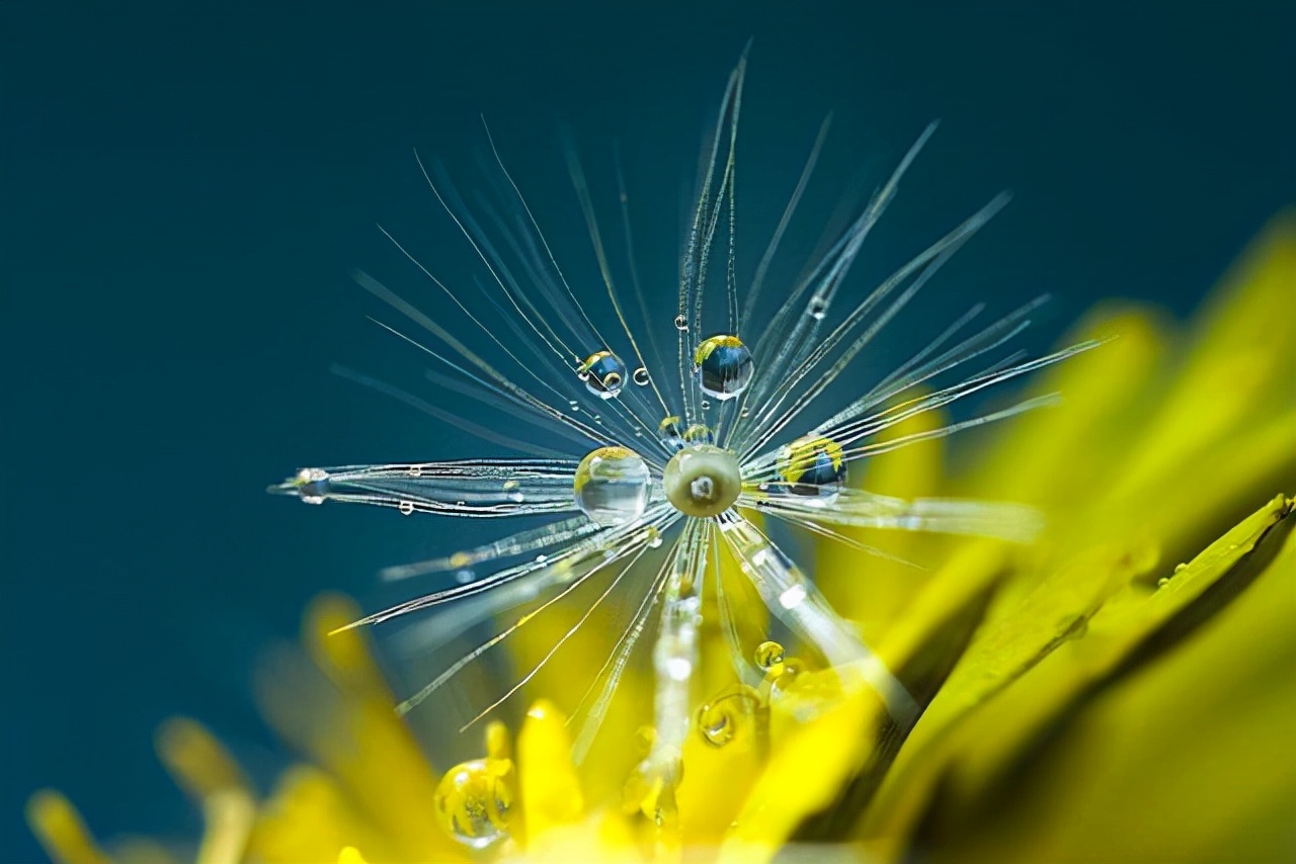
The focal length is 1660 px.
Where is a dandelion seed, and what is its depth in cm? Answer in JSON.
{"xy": [672, 453], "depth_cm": 2.5}
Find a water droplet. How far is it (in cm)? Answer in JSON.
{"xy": [476, 800], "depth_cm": 2.6}
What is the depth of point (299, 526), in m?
0.030
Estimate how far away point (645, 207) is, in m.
0.028
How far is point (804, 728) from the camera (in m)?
0.028
